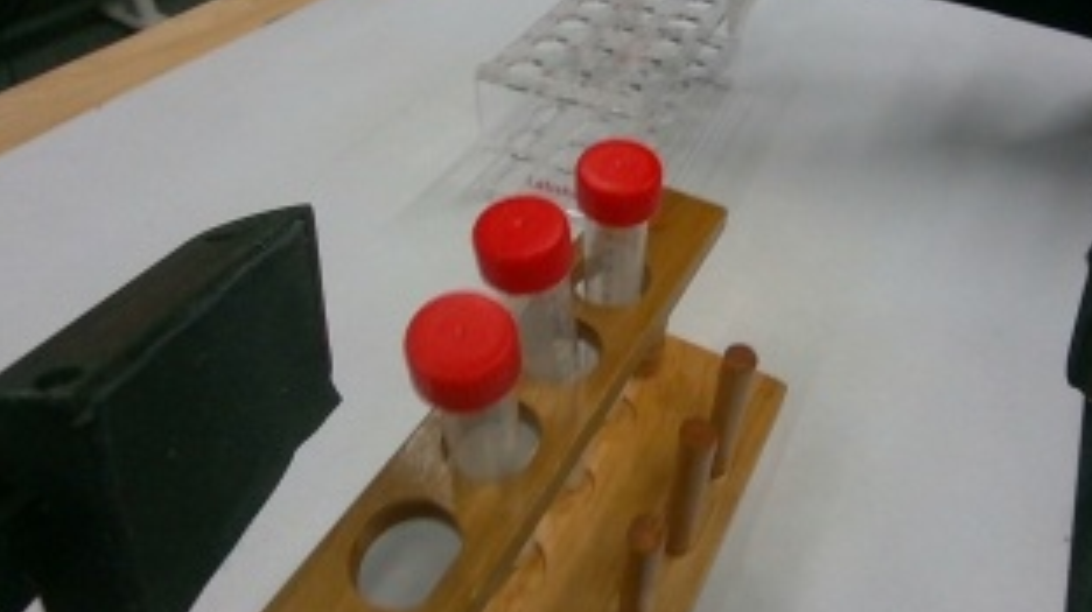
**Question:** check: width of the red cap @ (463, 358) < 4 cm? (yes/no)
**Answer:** yes

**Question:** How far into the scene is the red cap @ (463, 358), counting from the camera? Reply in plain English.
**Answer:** The red cap @ (463, 358) sits about 13.5 cm away.

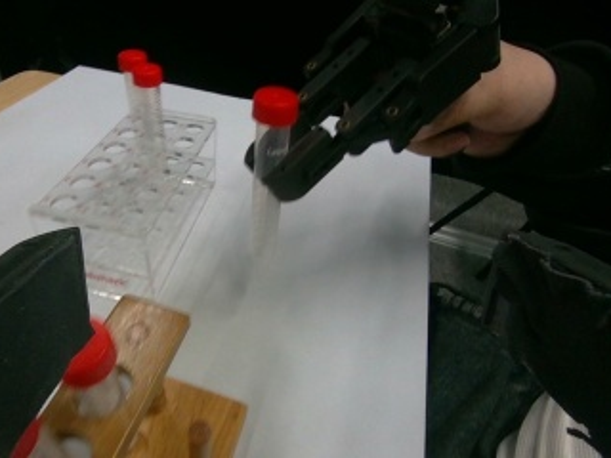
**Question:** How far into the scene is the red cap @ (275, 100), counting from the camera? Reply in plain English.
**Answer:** The red cap @ (275, 100) sits about 18.7 cm away.

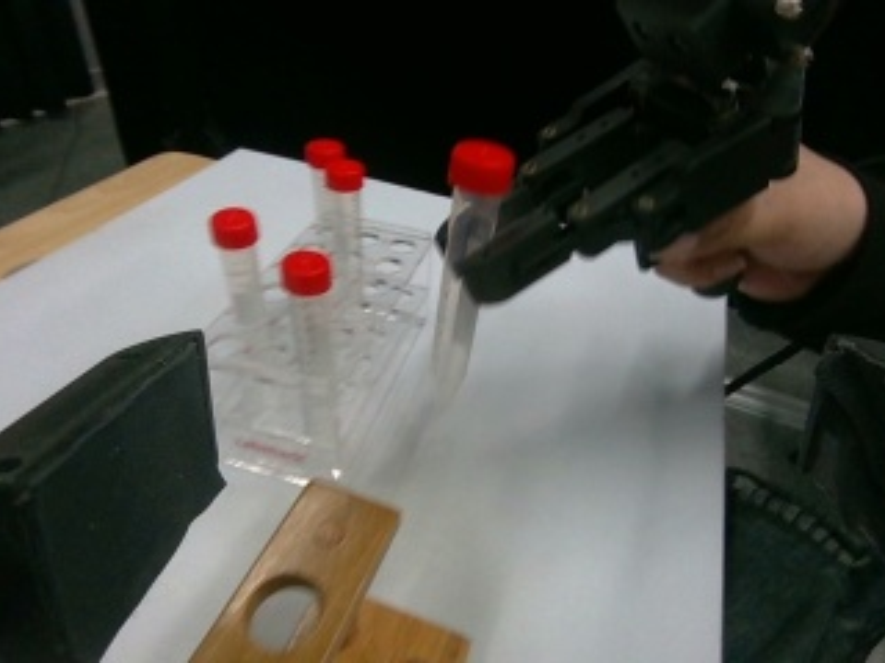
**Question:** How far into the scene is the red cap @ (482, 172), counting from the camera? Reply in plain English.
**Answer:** The red cap @ (482, 172) sits about 19.6 cm away.

